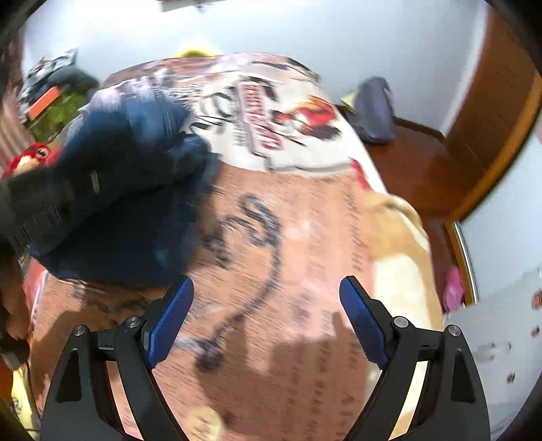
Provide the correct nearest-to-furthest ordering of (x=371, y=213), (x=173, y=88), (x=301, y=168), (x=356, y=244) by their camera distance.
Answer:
1. (x=356, y=244)
2. (x=371, y=213)
3. (x=301, y=168)
4. (x=173, y=88)

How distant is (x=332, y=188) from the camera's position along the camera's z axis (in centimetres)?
28.5

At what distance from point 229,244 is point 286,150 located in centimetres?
20.0

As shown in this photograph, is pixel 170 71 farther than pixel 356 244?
Yes

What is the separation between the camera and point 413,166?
1088 millimetres

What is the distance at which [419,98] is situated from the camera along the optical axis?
1.08 meters

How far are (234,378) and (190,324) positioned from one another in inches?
2.60

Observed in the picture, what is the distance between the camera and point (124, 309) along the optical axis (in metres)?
0.16

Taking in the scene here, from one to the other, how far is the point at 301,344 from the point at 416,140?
1.80 m

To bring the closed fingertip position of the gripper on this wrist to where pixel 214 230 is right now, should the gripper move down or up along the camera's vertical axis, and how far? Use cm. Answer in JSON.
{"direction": "up", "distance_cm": 2.9}

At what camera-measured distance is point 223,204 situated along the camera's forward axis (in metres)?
0.27

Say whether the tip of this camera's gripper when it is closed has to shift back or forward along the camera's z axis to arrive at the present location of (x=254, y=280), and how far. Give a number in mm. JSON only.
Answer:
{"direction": "forward", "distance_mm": 87}

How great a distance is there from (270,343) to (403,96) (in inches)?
70.42

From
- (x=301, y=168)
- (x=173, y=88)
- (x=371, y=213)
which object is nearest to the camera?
(x=371, y=213)

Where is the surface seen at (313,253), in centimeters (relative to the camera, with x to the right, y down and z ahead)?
(5.5, 3.3, 22.9)

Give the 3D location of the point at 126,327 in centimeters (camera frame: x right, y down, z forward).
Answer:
(-5.6, 4.2, 6.3)

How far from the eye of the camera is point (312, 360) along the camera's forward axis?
0.528 feet

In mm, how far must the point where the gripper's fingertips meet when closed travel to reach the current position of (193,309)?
102

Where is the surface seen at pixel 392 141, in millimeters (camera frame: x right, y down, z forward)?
(906, -588, 1198)

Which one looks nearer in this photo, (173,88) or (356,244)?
(356,244)

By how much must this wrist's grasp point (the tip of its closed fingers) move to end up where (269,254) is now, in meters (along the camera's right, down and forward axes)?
(0.005, -0.002, 0.104)

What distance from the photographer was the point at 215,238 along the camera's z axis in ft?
0.78

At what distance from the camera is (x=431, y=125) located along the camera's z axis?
126.4cm

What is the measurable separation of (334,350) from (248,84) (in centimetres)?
53.8

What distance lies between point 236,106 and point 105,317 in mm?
456

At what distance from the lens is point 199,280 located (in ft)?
0.68
